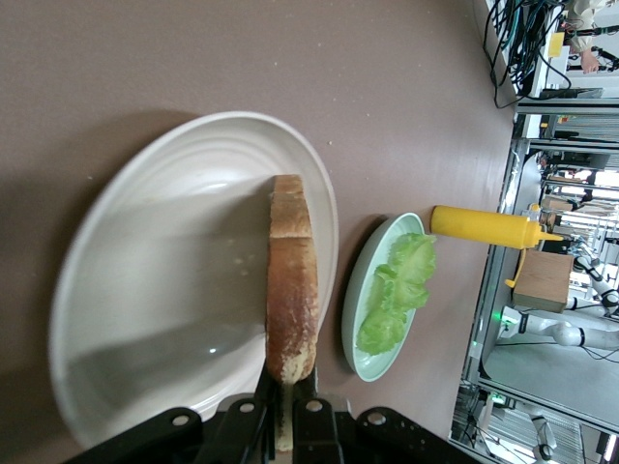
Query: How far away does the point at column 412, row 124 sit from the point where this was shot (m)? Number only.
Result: 0.470
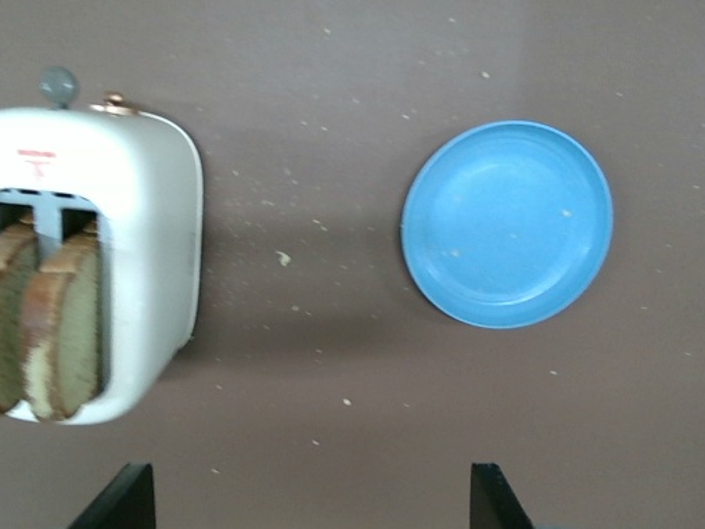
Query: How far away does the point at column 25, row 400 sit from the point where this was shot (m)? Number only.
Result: 0.345
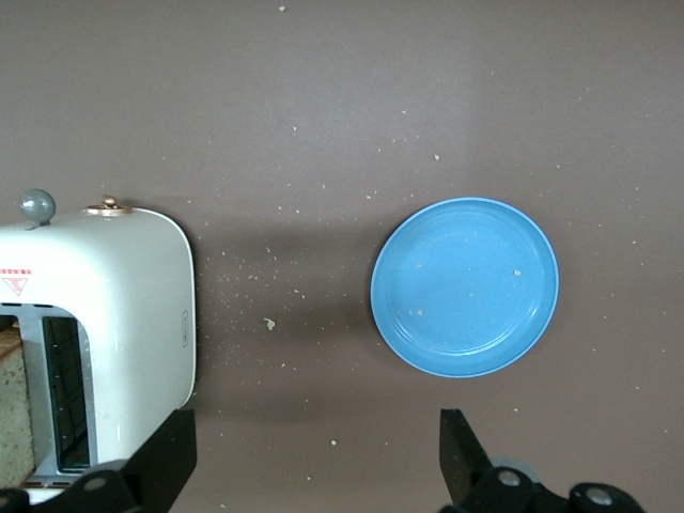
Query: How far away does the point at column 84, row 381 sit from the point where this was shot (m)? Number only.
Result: 0.299
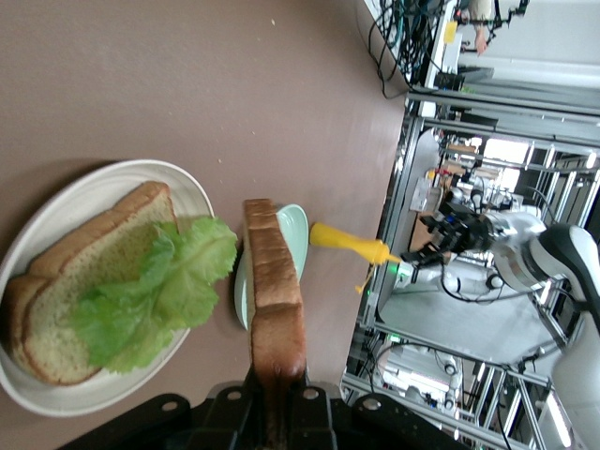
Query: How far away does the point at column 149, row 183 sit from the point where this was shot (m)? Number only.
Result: 0.300
